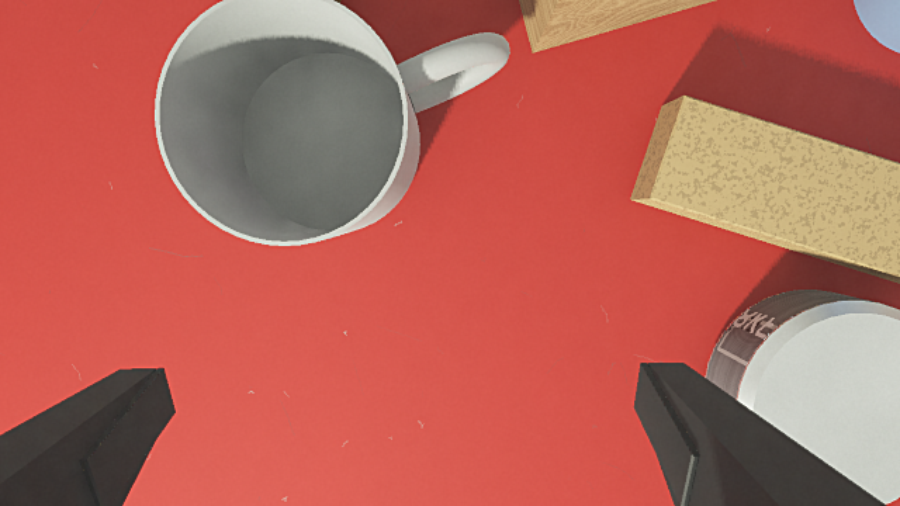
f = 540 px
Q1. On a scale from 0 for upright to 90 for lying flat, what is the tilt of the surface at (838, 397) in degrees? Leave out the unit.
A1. 90

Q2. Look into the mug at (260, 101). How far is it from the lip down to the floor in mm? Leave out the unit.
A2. 63

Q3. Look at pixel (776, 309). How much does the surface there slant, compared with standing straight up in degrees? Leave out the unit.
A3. 0

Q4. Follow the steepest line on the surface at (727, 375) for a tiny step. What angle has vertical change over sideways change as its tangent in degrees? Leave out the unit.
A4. 90

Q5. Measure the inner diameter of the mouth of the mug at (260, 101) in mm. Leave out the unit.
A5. 76

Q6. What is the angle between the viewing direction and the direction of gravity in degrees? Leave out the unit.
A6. 5

